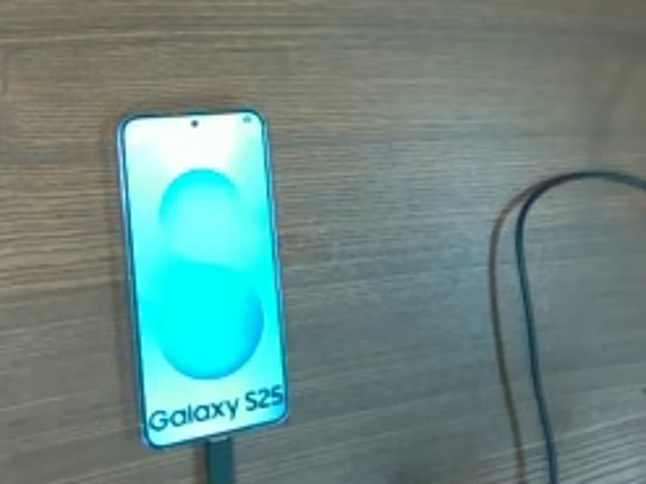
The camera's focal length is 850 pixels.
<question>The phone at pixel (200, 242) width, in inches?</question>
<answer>2.7 in</answer>
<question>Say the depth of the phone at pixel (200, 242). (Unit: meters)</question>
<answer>0.383 m</answer>
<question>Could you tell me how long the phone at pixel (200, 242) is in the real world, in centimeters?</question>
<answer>14.4 cm</answer>
